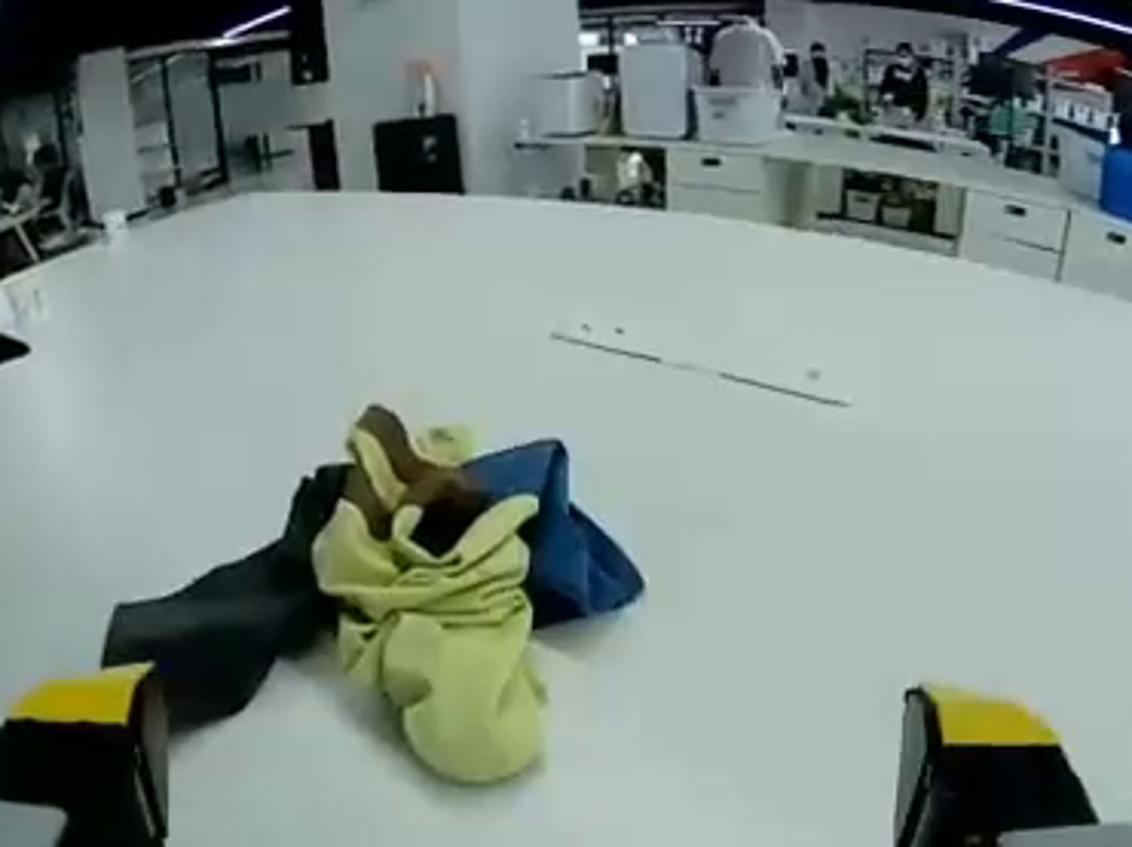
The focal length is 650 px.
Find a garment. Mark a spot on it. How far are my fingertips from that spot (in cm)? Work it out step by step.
Where the fingertips would meet: at (575, 649), depth: about 12.8 cm
Garment: at (423, 567), depth: about 27.4 cm
Ahead = object depth - fingertip depth = 27.4 - 12.8 = 14.6 cm
Right of the fingertips: about -5.4 cm
Down from the fingertips: about 2.4 cm
Total distance = sqrt(ahead^2 + right^2 + down^2) = sqrt(14.6^2 + (-5.4)^2 + 2.4^2) = 15.8 cm
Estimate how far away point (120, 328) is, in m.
0.792
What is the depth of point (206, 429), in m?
0.513
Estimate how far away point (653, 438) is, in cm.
46.0
